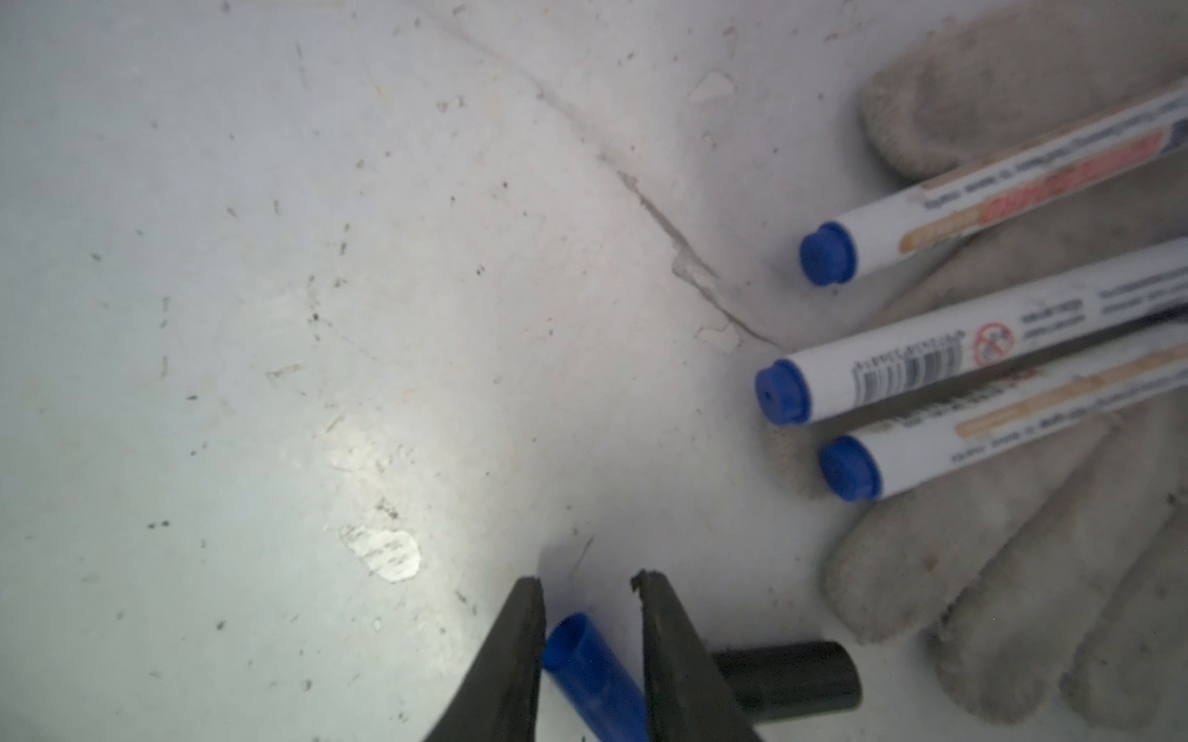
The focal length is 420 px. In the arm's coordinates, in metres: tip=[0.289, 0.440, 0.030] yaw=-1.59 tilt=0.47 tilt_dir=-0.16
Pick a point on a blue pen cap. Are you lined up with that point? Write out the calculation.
Blue pen cap: at (588, 668)
Where the gripper would land: (580, 579)
Gap right in the image ≈ 0.001 m
Gap up in the image ≈ -0.014 m
Image right, in the arm's axes = (cos(yaw), sin(yaw)) = (cos(-1.59), sin(-1.59)) = (-0.019, -1.000)
Image up, in the arm's axes = (-sin(yaw), cos(yaw)) = (1.000, -0.019)
Move = gap right × image right + gap up × image up = 0.001 × (-0.019, -1.000) + (-0.014) × (1.000, -0.019) = (-0.014, -0.001) m
Target = tip + move = (0.289, 0.440) + (-0.014, -0.001) = (0.275, 0.439) m
Length of the move = √((-0.014)² + (-0.001)²) = 0.014 m
Lined up (within 0.02 m)? 0.014 < 0.02, so yes
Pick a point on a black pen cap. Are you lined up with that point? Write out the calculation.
Black pen cap: at (794, 681)
Where the gripper would land: (580, 579)
Gap right in the image ≈ 0.047 m
Gap up in the image ≈ -0.018 m
Image right, in the arm's axes = (cos(yaw), sin(yaw)) = (cos(-1.59), sin(-1.59)) = (-0.019, -1.000)
Image up, in the arm's axes = (-sin(yaw), cos(yaw)) = (1.000, -0.019)
Move = gap right × image right + gap up × image up = 0.047 × (-0.019, -1.000) + (-0.018) × (1.000, -0.019) = (-0.019, -0.047) m
Target = tip + move = (0.289, 0.440) + (-0.019, -0.047) = (0.270, 0.393) m
Length of the move = √((-0.019)² + (-0.047)²) = 0.051 m
Lined up (within 0.02 m)? 0.051 ≥ 0.02, so no
